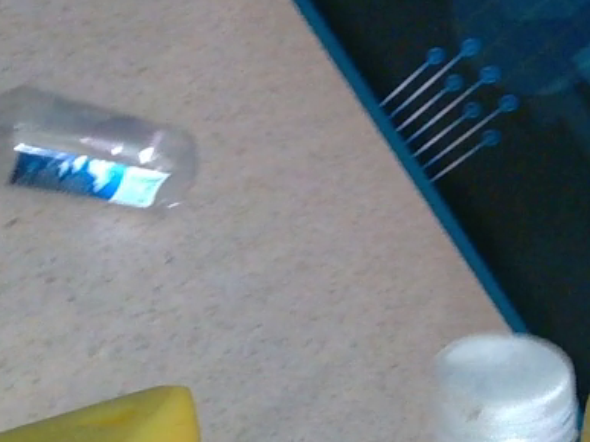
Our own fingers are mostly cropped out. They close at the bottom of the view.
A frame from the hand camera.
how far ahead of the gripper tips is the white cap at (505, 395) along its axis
Around 4.8cm.
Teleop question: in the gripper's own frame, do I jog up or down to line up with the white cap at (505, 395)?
Down.
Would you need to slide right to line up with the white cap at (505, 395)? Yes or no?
Yes.
